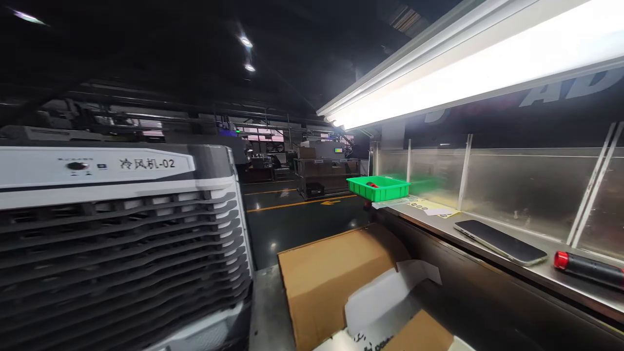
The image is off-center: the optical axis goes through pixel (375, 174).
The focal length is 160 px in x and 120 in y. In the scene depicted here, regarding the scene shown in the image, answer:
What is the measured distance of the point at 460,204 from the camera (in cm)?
48.3

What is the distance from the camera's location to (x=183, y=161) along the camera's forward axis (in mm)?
421

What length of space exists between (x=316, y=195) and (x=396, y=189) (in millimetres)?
3569

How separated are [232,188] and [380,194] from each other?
517 mm

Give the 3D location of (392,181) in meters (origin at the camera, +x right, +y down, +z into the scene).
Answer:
(0.077, 0.040, 0.712)

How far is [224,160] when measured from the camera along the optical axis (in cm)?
48.6

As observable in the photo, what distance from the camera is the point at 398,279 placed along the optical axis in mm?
578

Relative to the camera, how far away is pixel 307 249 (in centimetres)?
57.1

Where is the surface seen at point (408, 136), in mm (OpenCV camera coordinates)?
(133, -205, 645)

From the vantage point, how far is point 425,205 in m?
0.53

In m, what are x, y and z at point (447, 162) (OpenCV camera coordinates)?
(0.530, -0.113, 1.179)

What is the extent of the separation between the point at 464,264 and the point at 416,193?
35.2cm

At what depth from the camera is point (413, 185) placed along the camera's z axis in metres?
0.64

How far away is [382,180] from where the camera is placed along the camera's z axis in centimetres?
77.7

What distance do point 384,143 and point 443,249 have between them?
619 mm

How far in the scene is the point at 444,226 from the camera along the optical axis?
38.8cm
